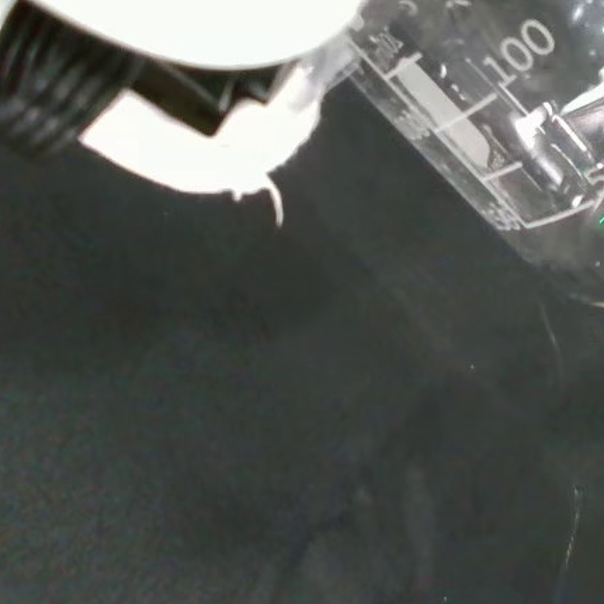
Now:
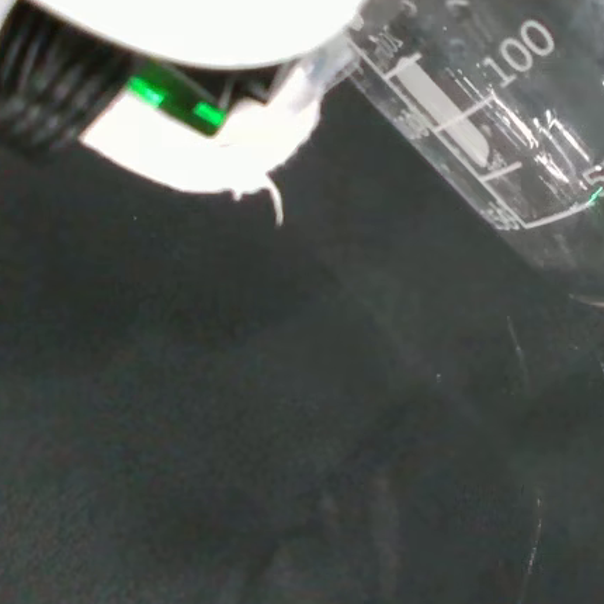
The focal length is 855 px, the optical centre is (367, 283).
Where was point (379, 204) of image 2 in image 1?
[410, 194]
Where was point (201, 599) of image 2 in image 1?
[238, 590]
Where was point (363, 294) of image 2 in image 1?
[394, 285]
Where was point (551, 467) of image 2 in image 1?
[587, 456]
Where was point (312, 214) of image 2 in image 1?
[342, 205]
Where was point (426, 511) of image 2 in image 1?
[461, 502]
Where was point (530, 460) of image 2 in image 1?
[566, 449]
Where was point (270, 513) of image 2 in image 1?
[305, 505]
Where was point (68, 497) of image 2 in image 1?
[105, 492]
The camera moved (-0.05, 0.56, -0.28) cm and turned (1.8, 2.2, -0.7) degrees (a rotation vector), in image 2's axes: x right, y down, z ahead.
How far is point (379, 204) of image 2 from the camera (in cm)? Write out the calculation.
Match in image 1: (410, 194)
Lens distortion: small
With the camera's turn undone = (410, 194) rotated by (-1.8, -2.2, 0.7) degrees = (378, 221)
Shift in y = 221 - 204 = 17 px
Pixels from centre = 221 - 283 = -62 px
Depth = (focal length * move down - pixels from centre * move ahead) / shift = (855 * 0.56 - (-62) * (-0.28)) / 17 = (478.8 - 17.36) / 17 = 461.44 / 17 = 27.1 cm
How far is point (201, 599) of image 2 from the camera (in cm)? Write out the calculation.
Match in image 1: (238, 590)
Lens distortion: small
With the camera's turn undone = (238, 590) rotated by (-1.8, -2.2, 0.7) degrees = (198, 621)
Shift in y = 621 - 599 = 22 px
Pixels from centre = 621 - 283 = 338 px
Depth = (focal length * move down - pixels from centre * move ahead) / shift = (855 * 0.56 - 338 * (-0.28)) / 22 = (478.8 - (-94.64)) / 22 = 573.44 / 22 = 26.1 cm
